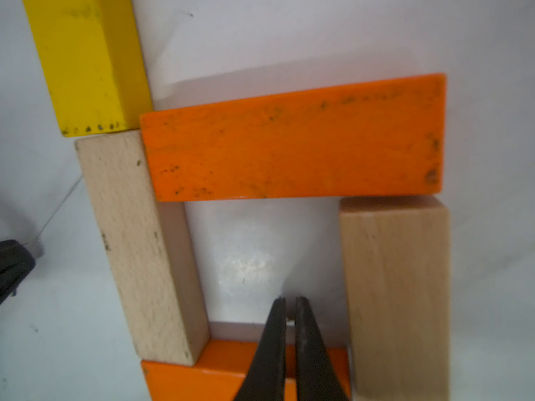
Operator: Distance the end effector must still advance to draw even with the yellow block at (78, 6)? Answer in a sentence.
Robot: For the fingertips to be even with the yellow block at (78, 6), the arm must advance 1.0 in.
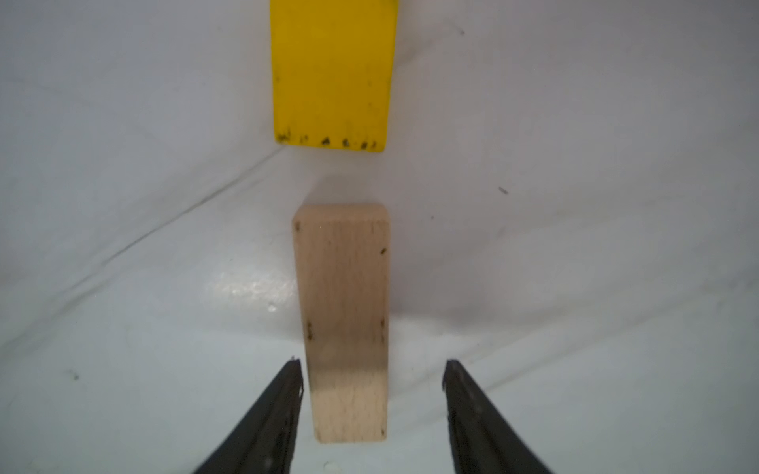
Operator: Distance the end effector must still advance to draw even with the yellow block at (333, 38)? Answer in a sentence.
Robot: For the fingertips to be even with the yellow block at (333, 38), the arm must advance 0.3 in.
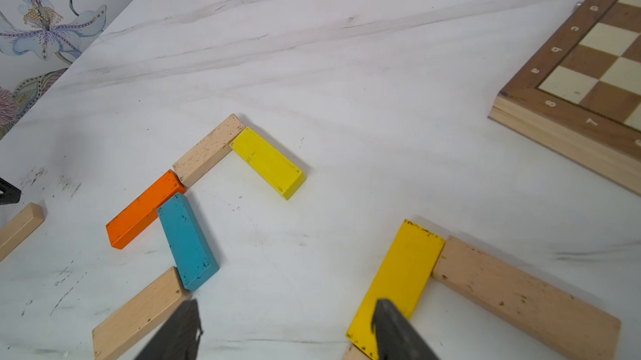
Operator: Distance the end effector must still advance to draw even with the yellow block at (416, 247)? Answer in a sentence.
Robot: For the fingertips to be even with the yellow block at (416, 247), the arm must advance 3.9 in.
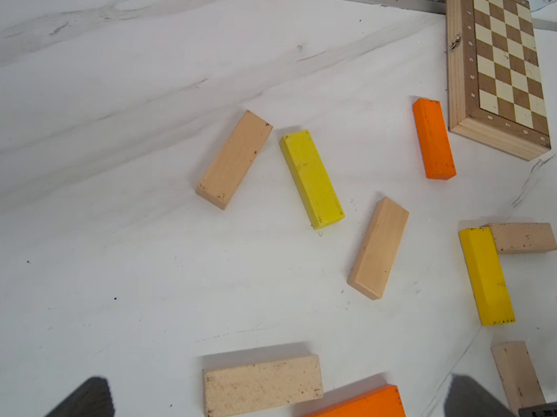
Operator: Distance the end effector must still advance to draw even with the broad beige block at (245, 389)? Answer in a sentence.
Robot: For the fingertips to be even with the broad beige block at (245, 389), the arm must advance 4.2 in.
